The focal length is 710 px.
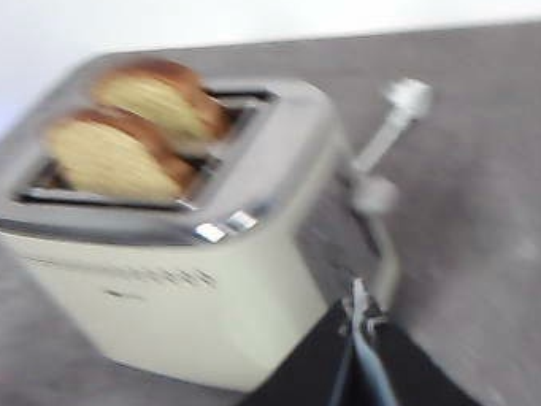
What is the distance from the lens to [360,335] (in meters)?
0.112

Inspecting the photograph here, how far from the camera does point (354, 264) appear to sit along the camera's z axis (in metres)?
0.485

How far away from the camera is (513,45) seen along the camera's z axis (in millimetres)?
750

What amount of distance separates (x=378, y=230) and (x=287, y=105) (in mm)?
113

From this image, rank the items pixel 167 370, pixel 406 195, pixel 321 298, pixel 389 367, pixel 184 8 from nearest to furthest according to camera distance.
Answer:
pixel 389 367, pixel 321 298, pixel 167 370, pixel 406 195, pixel 184 8

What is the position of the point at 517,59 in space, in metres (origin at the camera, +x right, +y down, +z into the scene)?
(0.260, -0.152, 0.727)

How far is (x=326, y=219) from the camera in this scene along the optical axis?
45.4cm

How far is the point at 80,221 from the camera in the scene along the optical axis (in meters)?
0.469

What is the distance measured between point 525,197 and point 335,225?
208 mm

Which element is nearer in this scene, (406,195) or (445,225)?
(445,225)

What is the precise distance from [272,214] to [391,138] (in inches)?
12.61

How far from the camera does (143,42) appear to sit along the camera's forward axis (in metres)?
1.104

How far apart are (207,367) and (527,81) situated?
42.1 centimetres

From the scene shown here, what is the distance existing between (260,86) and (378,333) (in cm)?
40.9

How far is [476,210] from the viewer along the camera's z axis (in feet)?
1.941

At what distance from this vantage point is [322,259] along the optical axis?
0.455 metres

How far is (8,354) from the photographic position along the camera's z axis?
2.279 ft

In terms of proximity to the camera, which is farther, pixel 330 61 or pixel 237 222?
pixel 330 61

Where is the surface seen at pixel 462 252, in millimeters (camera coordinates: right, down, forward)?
(154, 41, 563)

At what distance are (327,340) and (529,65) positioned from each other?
0.676 m

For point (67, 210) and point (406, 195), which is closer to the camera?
point (67, 210)

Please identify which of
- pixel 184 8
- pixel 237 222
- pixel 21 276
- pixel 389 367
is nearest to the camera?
pixel 389 367

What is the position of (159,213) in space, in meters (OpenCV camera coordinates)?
(-0.065, 0.006, 0.438)
